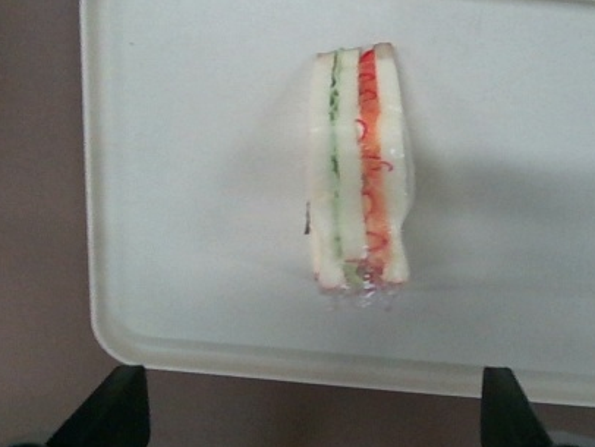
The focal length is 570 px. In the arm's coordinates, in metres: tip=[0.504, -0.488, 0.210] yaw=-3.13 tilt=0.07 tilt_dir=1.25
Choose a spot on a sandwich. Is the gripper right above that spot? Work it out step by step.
Sandwich: pixel (361, 170)
Going straight down, the gripper lands at: (345, 219)
Gap right in the picture ≈ 0.009 m
Gap up in the picture ≈ 0.027 m
Picture right, in the arm's axes = (cos(yaw), sin(yaw)) = (cos(-3.13), sin(-3.13)) = (-1.000, -0.012)
Picture up, in the arm's axes = (-sin(yaw), cos(yaw)) = (0.012, -1.000)
Move = gap right × picture right + gap up × picture up = 0.009 × (-1.000, -0.012) + 0.027 × (0.012, -1.000) = (-0.009, -0.027) m
New position = tip + move = (0.504, -0.488) + (-0.009, -0.027) = (0.495, -0.515) m
Distance to move = √((-0.009)² + (-0.027)²) = 0.028 m
Lined up (within 0.02 m)? 0.028 ≥ 0.02, so no
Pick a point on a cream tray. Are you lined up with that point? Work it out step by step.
Cream tray: pixel (548, 201)
Going straight down, the gripper lands at: (345, 219)
Gap right in the picture ≈ 0.126 m
Gap up in the picture ≈ -0.001 m
Picture right, in the arm's axes = (cos(yaw), sin(yaw)) = (cos(-3.13), sin(-3.13)) = (-1.000, -0.012)
Picture up, in the arm's axes = (-sin(yaw), cos(yaw)) = (0.012, -1.000)
Move = gap right × picture right + gap up × picture up = 0.126 × (-1.000, -0.012) + (-0.001) × (0.012, -1.000) = (-0.126, -0.001) m
New position = tip + move = (0.504, -0.488) + (-0.126, -0.001) = (0.378, -0.489) m
Distance to move = √((-0.126)² + (-0.001)²) = 0.126 m
Lined up (within 0.02 m)? 0.126 ≥ 0.02, so no
